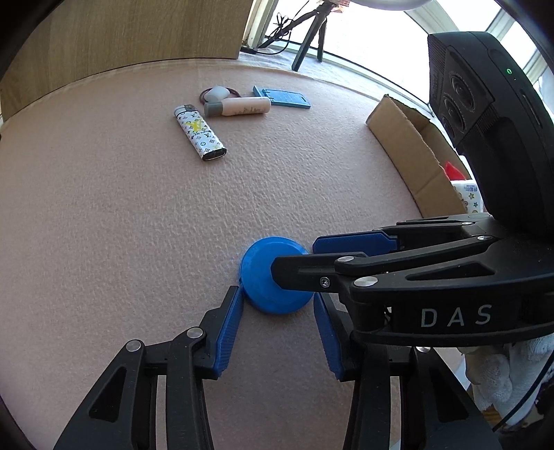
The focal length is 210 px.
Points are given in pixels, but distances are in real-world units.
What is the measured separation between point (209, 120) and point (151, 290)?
0.548 feet

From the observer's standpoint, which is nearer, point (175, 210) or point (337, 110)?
point (175, 210)

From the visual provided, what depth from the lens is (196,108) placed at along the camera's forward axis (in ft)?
0.61

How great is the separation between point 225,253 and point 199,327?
2.38 inches

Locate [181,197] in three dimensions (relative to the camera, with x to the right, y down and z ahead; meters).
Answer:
(-0.070, -0.028, 0.141)

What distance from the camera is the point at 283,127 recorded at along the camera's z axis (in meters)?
0.21

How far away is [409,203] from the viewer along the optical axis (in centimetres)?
23.2

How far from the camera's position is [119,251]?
110 mm

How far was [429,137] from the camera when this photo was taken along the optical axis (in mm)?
314

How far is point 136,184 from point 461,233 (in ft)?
0.71

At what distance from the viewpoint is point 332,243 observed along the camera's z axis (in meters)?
0.14

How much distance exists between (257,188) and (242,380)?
13.7 cm

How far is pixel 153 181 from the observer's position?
0.14 metres

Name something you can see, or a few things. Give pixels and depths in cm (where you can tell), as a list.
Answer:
- patterned lighter (200, 133): 15.9 cm
- round blue lid (257, 278): 11.8 cm
- hair tie (216, 92)
- tripod (311, 31)
- wooden panel (138, 31)
- open cardboard box (412, 152): 22.4 cm

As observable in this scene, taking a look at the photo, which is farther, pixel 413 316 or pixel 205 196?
pixel 205 196

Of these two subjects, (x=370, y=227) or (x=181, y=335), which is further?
(x=370, y=227)

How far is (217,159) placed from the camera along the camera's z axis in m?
0.17

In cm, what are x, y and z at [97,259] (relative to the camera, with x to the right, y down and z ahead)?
(-11.9, 1.5, 10.2)
